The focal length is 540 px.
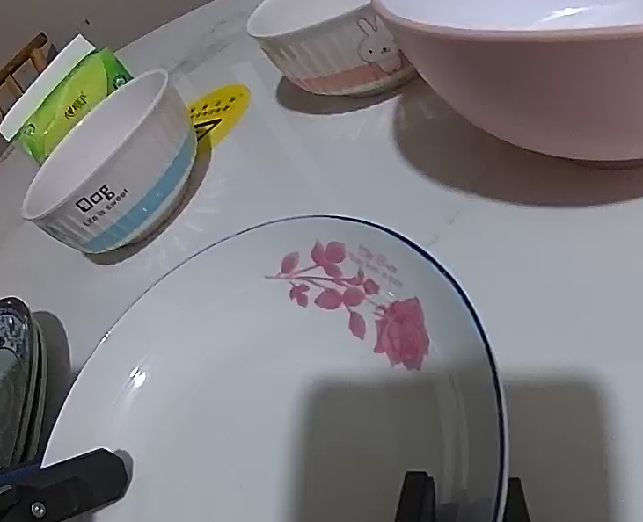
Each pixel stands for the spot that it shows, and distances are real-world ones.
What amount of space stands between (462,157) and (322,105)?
0.114m

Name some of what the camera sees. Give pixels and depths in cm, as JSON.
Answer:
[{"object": "ribbed pink-banded bowl", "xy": [327, 36], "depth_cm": 23.5}, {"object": "green tissue pack", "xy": [72, 89], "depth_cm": 50.5}, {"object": "plain pink bowl", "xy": [591, 36], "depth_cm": 10.4}]

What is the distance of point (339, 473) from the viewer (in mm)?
148

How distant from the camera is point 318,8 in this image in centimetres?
31.0

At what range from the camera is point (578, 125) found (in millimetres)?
133

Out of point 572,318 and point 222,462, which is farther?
point 222,462

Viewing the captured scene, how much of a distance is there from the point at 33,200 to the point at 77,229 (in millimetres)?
61

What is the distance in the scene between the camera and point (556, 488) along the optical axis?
0.122 metres

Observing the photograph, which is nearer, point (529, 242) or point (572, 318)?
point (572, 318)

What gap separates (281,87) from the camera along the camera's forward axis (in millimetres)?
350

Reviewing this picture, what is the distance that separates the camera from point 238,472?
0.165 metres

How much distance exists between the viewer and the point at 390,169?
0.237 m

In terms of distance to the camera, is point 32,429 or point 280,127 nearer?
point 32,429

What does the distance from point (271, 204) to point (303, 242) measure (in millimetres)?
84

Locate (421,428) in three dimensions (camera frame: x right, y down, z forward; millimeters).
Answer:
(26, 45, 139)

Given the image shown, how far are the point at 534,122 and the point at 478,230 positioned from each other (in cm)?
5.7

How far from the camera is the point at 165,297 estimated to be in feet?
0.668

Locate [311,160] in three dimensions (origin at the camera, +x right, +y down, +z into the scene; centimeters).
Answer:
(-0.6, -5.1, 27.2)
